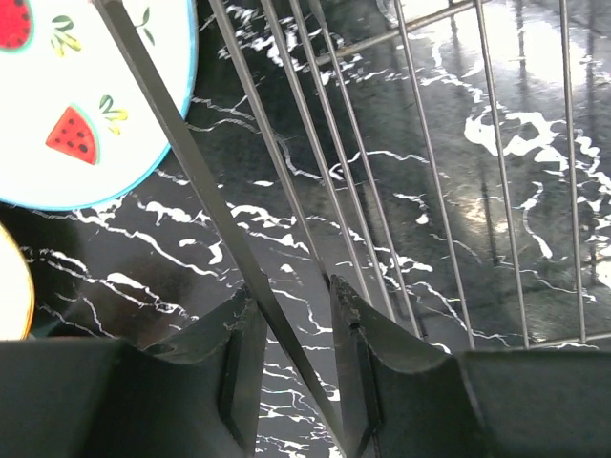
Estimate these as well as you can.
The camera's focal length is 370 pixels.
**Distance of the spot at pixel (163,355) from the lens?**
7 cm

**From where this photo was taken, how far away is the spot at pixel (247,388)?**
10 cm

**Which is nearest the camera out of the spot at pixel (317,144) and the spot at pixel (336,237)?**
the spot at pixel (317,144)

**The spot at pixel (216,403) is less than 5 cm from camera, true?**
no

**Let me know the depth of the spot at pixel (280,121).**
20 cm

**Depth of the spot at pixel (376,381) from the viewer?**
7 cm

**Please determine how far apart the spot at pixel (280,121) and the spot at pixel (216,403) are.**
16 cm

